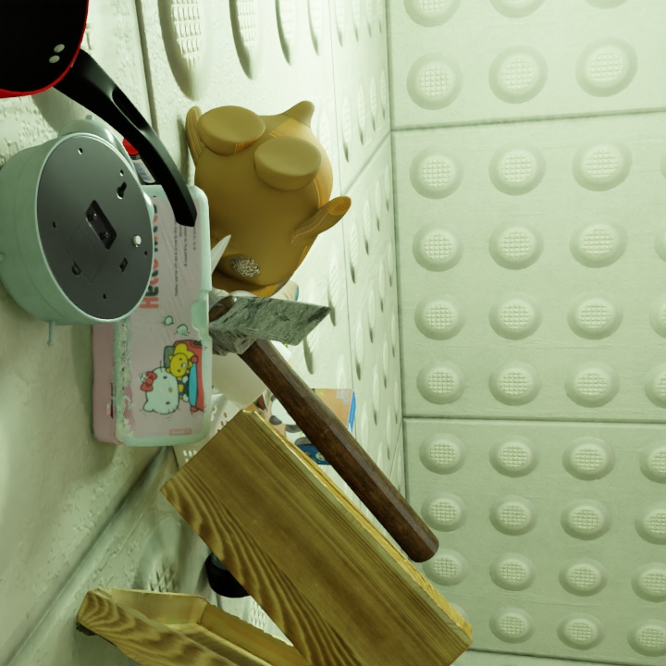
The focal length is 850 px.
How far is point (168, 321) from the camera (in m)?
0.619
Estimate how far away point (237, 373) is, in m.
0.929
